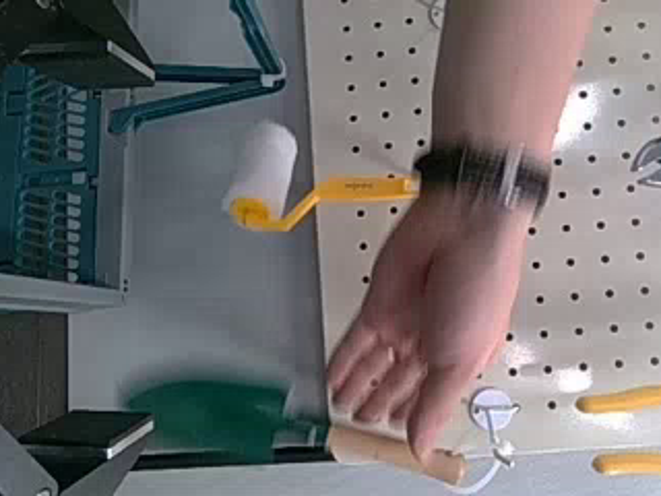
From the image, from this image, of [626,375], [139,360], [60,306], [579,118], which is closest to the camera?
[60,306]

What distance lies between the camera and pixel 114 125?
1.047 ft

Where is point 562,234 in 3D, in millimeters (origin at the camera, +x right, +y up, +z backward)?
(197, 11, -361)

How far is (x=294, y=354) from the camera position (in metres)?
0.416

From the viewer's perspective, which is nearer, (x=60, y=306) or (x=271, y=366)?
(x=60, y=306)

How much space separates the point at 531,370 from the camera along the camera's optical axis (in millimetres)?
354

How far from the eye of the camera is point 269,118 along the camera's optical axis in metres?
0.444

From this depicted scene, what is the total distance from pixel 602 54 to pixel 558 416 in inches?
12.37

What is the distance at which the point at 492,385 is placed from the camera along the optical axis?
35.8 cm

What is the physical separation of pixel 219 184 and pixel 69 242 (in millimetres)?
161

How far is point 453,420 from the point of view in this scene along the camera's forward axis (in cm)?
36.2

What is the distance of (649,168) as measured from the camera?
0.914ft

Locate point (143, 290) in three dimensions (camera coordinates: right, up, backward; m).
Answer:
(-0.178, -0.041, -0.447)

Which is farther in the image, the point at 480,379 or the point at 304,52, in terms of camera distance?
the point at 304,52

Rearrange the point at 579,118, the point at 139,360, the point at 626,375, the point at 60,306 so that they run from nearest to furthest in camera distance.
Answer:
the point at 60,306, the point at 626,375, the point at 579,118, the point at 139,360

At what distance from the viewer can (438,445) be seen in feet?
1.187

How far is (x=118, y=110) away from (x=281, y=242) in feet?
0.566

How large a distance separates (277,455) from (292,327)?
11.0 centimetres

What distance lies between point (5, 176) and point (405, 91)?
31.2 cm

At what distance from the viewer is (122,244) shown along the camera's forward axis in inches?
11.82

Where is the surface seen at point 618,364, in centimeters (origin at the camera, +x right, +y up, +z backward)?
(23.7, -9.7, -34.5)

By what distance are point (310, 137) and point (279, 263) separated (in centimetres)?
12.5

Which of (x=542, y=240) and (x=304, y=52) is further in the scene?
(x=304, y=52)
